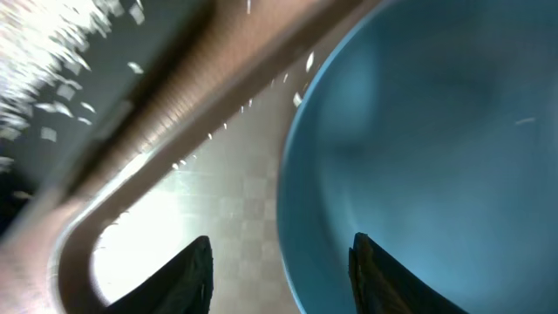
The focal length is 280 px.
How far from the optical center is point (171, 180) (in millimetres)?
157

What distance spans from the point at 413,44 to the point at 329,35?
0.147 feet

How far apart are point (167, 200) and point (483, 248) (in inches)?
7.52

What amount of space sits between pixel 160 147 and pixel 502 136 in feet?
0.64

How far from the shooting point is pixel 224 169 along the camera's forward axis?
159 mm

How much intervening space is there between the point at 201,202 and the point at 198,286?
0.273ft

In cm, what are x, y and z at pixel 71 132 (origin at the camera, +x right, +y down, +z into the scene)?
(-11.0, -1.3, 15.0)

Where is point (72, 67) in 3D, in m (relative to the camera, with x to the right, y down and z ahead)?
(-0.106, -0.046, 0.146)

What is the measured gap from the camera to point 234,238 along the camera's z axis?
6.45 inches

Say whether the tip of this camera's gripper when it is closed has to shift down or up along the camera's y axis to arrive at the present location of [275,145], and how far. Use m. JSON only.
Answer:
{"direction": "up", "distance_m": 0.041}

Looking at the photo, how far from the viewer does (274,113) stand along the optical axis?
157 mm

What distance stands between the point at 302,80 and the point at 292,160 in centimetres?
4.5

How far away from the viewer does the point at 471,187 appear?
0.17 meters

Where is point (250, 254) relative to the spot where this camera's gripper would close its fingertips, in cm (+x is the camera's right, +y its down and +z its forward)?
(-1.5, 2.3, 7.1)

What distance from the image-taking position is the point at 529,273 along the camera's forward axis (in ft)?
0.56

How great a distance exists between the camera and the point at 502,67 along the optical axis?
0.15 meters

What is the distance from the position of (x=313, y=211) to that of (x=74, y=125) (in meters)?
0.14

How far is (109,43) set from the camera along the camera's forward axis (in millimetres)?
146

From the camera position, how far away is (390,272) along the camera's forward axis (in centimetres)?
6.7

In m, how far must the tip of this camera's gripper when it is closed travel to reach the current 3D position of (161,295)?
0.04

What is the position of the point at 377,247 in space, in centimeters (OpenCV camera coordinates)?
(2.9, 2.7, 8.2)

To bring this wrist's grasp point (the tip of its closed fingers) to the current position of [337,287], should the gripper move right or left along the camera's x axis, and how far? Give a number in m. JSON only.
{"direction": "right", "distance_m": 0.035}
